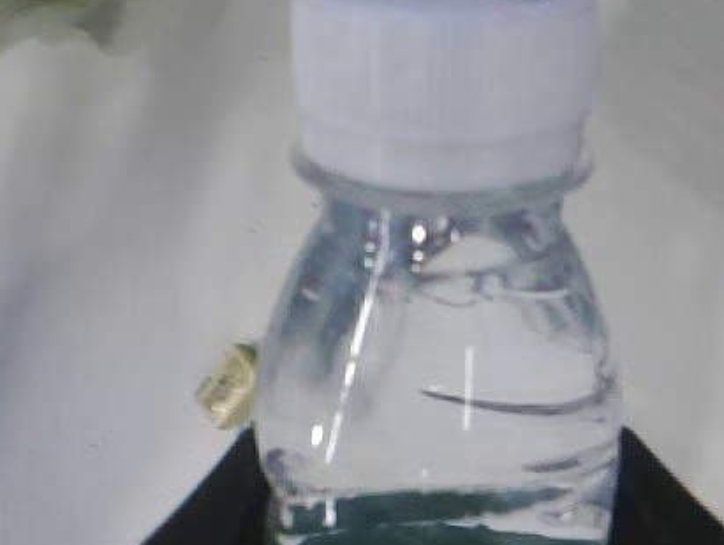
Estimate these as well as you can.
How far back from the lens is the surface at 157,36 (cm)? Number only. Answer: 44.1
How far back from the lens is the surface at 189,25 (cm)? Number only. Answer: 43.1
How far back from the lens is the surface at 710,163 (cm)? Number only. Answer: 30.0
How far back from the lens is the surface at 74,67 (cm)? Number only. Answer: 46.9
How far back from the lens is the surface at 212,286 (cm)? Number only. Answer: 40.9
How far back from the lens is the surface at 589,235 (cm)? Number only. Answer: 32.1
